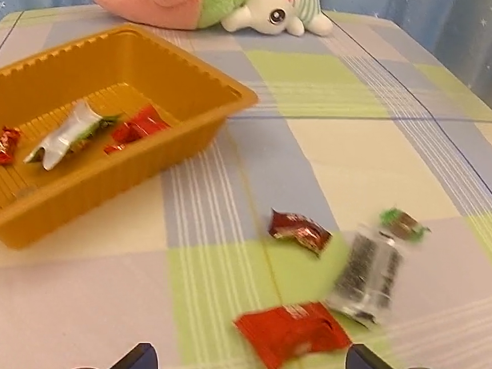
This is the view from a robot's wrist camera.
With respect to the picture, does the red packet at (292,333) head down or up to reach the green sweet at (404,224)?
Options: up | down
up

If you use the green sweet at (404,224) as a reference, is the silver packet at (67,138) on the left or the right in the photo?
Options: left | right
left

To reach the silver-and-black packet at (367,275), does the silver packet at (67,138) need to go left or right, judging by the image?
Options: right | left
right

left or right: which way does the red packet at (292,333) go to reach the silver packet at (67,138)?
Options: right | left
left

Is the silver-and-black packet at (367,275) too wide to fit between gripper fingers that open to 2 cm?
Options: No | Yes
Yes

